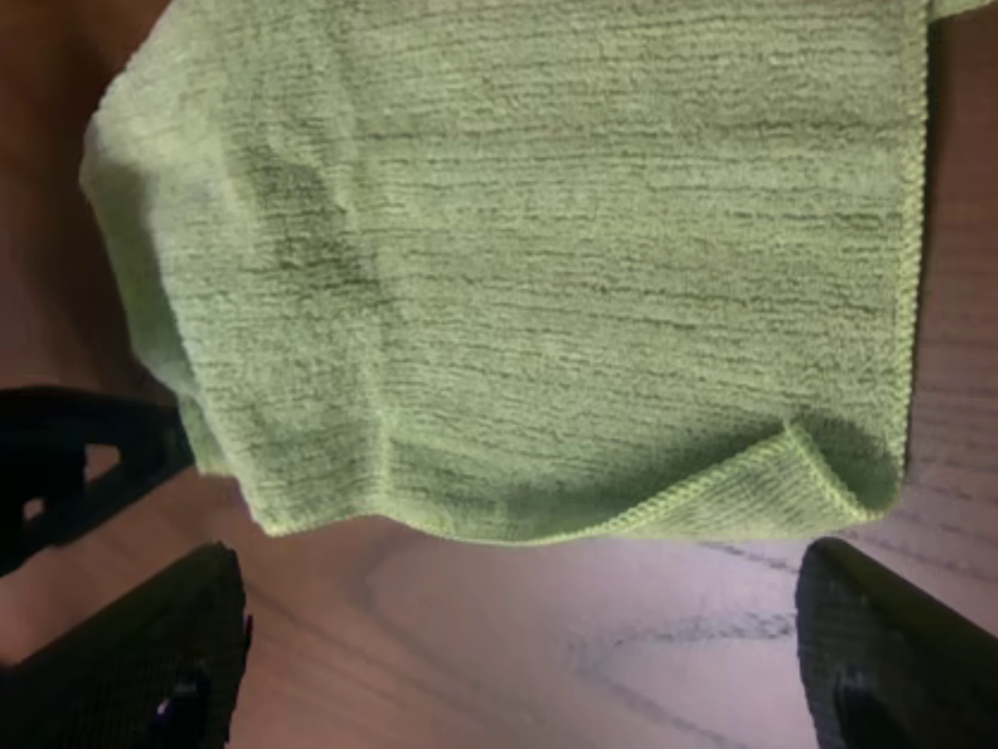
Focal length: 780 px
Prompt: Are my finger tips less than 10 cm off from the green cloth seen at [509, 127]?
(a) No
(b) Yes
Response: (a)

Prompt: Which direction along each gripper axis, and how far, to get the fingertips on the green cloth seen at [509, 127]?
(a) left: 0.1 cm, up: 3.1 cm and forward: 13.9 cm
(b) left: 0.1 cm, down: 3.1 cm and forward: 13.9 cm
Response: (a)

